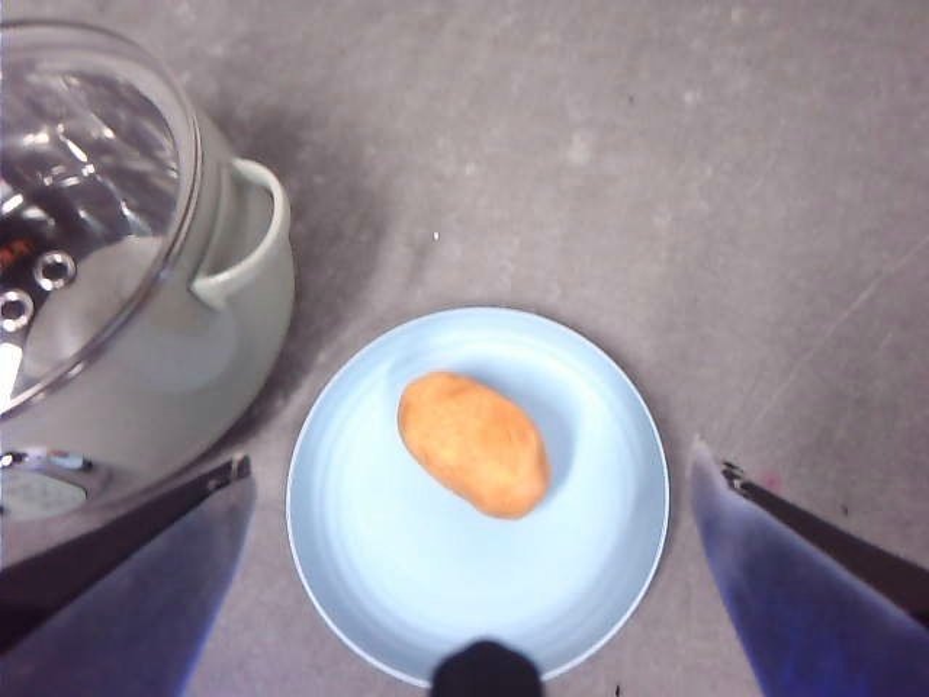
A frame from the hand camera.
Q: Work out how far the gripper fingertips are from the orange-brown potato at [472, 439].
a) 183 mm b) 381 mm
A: a) 183 mm
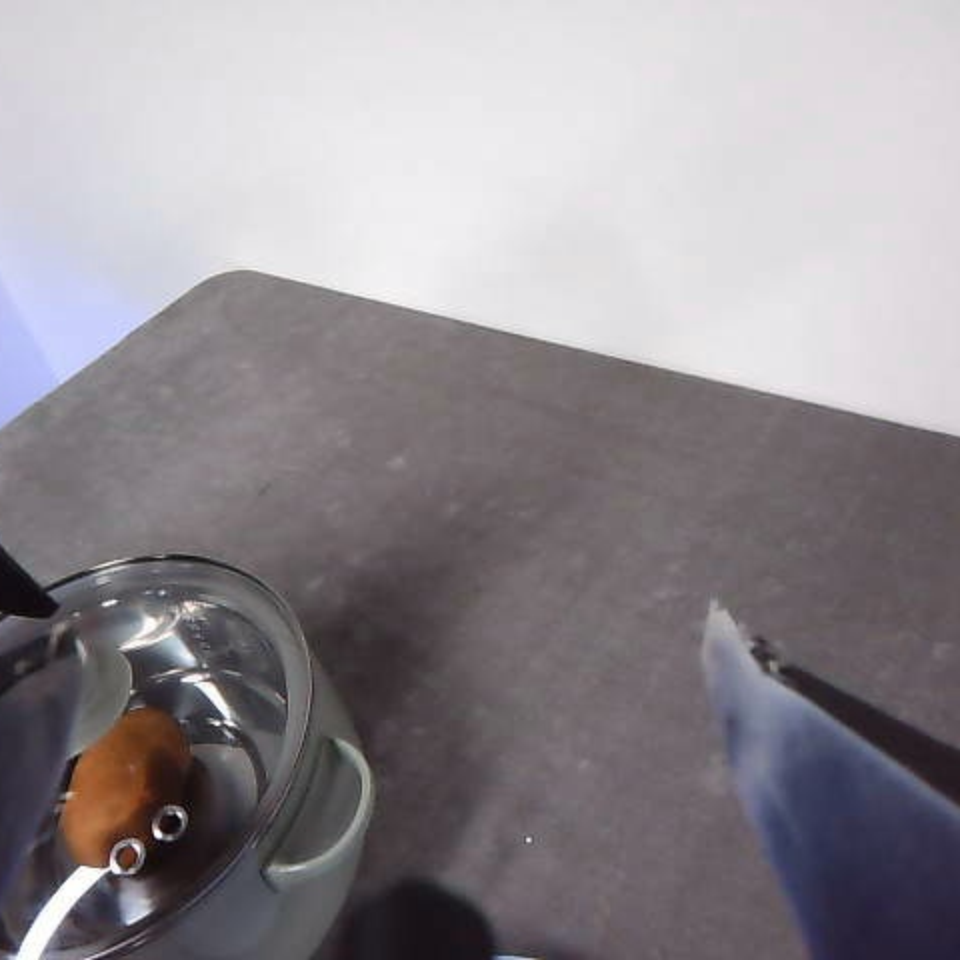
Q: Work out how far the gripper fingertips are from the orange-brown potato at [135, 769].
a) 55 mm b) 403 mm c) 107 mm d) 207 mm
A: b) 403 mm
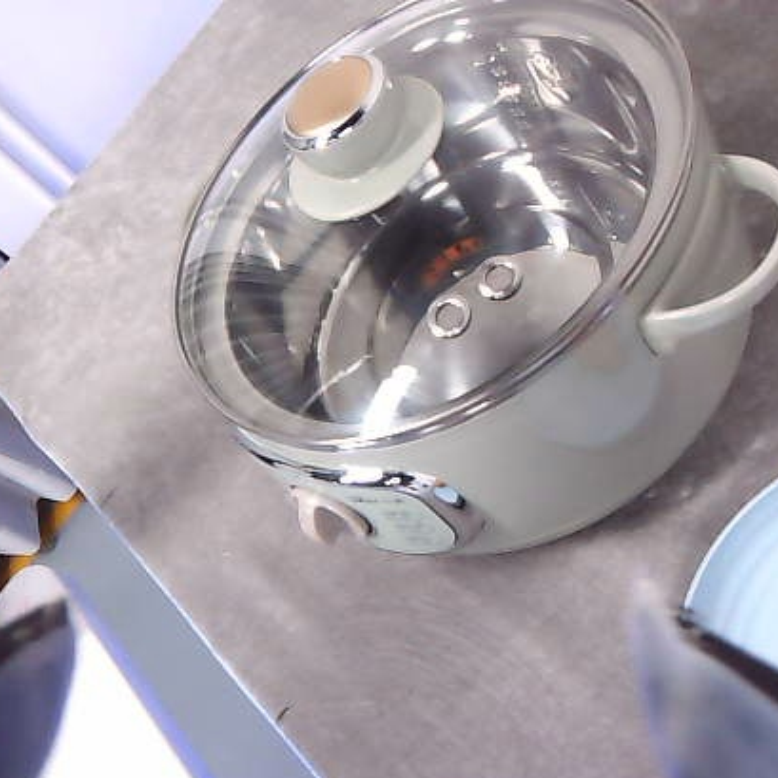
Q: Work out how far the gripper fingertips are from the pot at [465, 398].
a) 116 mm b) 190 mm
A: b) 190 mm
